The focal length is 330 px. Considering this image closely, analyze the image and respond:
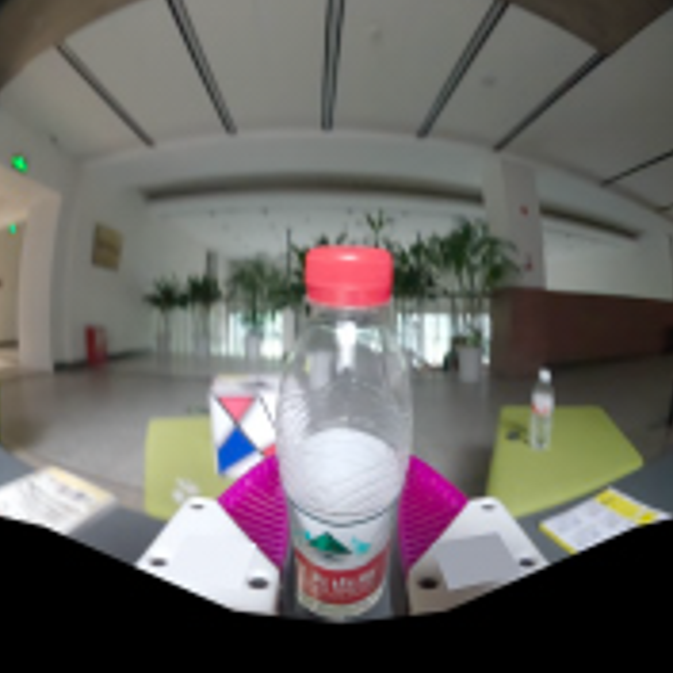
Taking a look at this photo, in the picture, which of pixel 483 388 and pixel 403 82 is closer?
pixel 403 82

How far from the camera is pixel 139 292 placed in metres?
5.606

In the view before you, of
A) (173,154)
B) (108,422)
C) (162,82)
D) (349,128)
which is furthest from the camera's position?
(173,154)

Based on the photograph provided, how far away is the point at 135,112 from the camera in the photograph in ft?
8.591

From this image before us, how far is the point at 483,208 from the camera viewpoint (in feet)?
18.007

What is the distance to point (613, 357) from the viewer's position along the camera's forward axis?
13.629 feet

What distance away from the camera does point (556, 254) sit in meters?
7.784

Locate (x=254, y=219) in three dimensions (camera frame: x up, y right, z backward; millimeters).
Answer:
(2535, -1808, -6863)

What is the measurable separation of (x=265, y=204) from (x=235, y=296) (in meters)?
1.840

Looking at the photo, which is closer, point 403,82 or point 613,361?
point 403,82

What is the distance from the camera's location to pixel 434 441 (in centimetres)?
202.2

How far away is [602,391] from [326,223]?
6407mm

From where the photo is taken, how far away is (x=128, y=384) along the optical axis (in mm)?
3298

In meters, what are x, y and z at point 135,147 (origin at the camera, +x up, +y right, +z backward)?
(2.570, -2.805, -3.425)

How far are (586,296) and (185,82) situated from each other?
598.8 cm

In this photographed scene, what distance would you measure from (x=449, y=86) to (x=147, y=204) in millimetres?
5619

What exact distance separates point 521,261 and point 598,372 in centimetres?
195.0

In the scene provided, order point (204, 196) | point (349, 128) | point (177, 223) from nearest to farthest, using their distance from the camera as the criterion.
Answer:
point (349, 128) < point (204, 196) < point (177, 223)

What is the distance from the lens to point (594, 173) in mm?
3515

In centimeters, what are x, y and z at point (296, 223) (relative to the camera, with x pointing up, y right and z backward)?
(253.2, -91.1, -721.0)

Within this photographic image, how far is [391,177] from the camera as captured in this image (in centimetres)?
499.7

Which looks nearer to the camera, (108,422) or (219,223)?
(108,422)

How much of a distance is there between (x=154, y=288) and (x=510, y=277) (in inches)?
252.76
